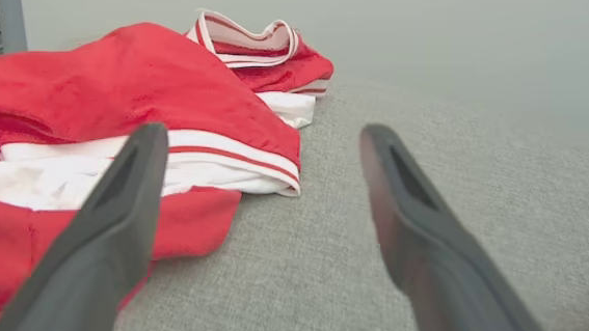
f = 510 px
### Looking at this photo, what's the depth of pixel (528, 103), in centimetres?
69.2 centimetres

### Depth reading at pixel (126, 330), in centimetres?
20.5 centimetres

### Could you figure out which of pixel (191, 8) and pixel (300, 59) is farther away?
pixel (191, 8)

### Which is closer to where the photo was taken from, pixel (67, 146) or pixel (422, 55)?
pixel (67, 146)

### Tell me the distance from the viewpoint to pixel (42, 74). Use centimetres.
25.3 centimetres

